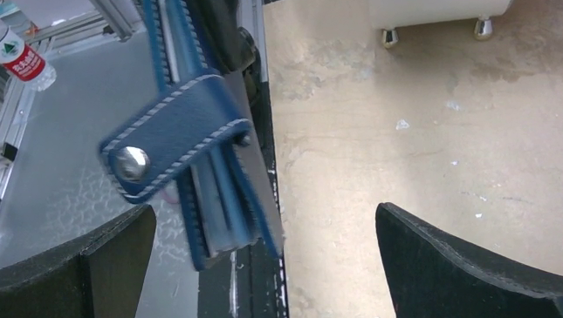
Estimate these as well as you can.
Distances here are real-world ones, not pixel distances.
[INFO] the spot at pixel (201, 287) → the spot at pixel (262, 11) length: 51.0 cm
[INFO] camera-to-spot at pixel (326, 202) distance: 49.1 cm
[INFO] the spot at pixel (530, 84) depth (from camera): 49.6 cm
